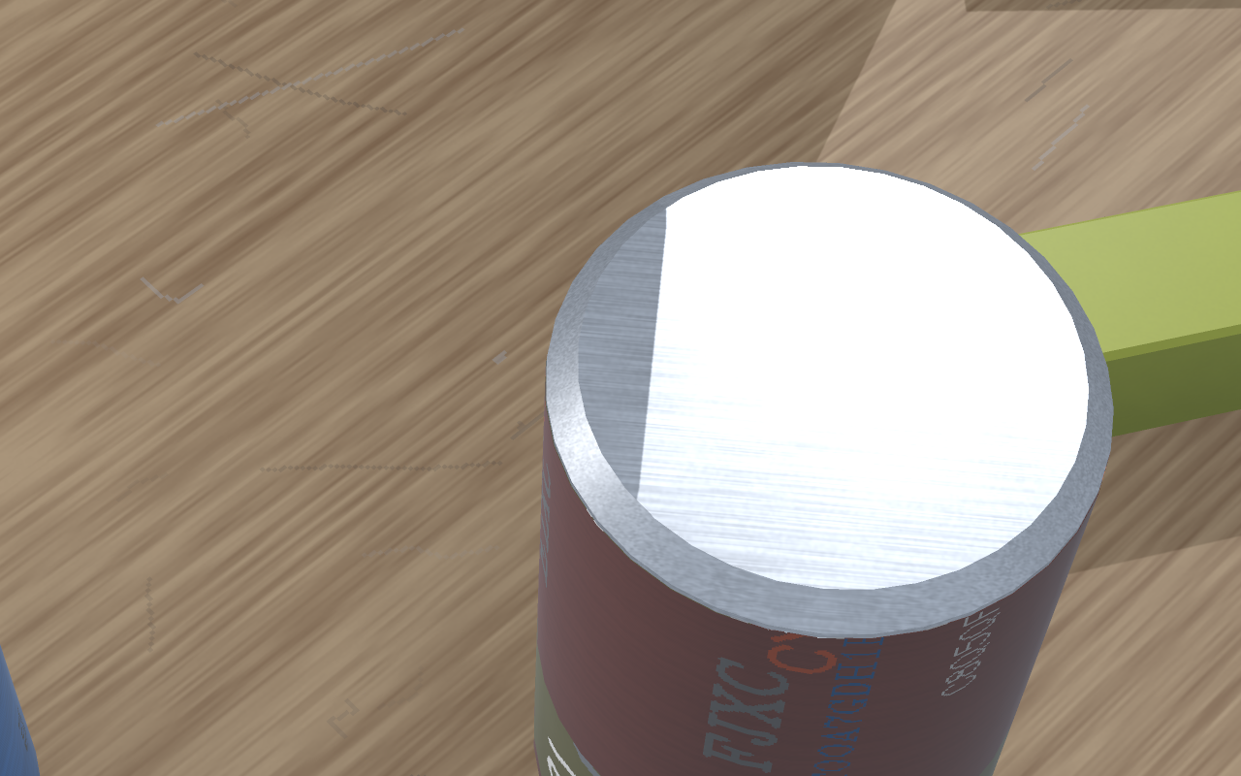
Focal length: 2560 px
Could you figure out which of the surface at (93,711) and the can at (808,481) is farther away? The surface at (93,711) is further away.
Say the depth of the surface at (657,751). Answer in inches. 13.9 inches, roughly.
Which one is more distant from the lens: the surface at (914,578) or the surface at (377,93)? the surface at (377,93)
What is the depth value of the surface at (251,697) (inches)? 16.6 inches or so.
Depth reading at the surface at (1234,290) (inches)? The camera is 17.4 inches from the surface at (1234,290).
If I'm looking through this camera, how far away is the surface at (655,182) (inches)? Its depth is about 19.1 inches.
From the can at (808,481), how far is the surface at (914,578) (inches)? I'd say 0.7 inches.
